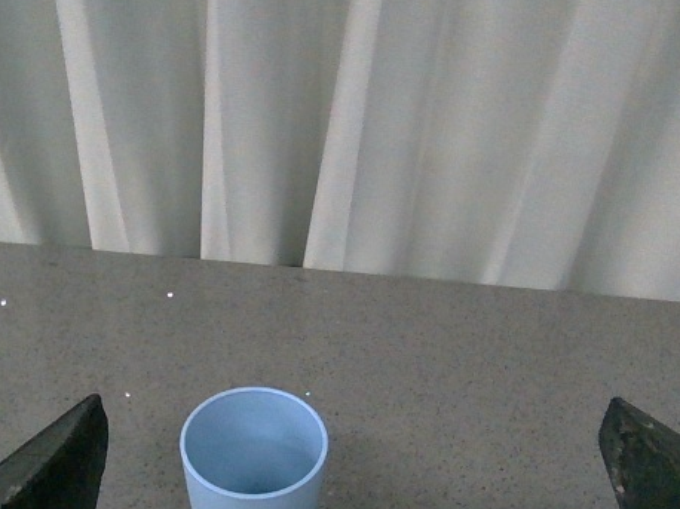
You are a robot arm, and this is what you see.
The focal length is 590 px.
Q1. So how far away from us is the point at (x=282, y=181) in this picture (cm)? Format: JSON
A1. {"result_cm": 63.3}

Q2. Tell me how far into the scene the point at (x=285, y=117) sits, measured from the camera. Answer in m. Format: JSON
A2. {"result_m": 0.601}

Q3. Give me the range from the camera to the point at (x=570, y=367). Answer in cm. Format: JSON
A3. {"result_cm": 55.2}

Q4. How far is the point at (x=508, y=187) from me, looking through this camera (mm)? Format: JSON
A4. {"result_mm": 630}

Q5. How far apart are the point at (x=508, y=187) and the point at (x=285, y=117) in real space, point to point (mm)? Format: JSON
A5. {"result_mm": 239}

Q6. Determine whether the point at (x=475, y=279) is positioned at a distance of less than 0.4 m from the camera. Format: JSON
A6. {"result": false}

